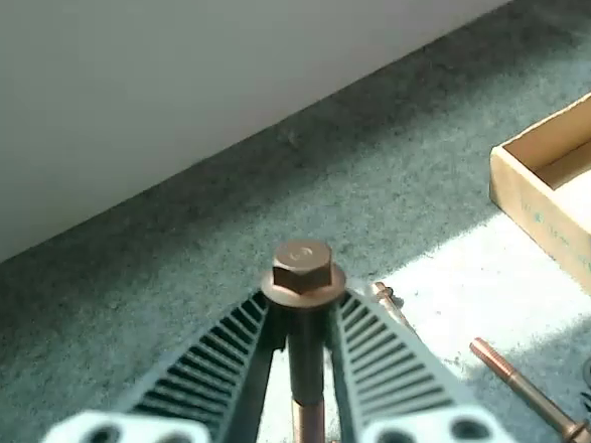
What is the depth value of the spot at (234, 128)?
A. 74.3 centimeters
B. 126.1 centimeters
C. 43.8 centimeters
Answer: C
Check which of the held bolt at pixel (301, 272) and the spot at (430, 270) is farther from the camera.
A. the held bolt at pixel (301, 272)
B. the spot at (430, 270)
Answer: B
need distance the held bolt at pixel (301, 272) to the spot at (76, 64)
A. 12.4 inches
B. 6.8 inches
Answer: A
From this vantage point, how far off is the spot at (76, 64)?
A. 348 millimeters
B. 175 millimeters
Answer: A
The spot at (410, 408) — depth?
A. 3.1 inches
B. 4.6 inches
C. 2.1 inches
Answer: A
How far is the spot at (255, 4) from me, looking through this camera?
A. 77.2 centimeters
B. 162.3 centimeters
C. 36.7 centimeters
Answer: C
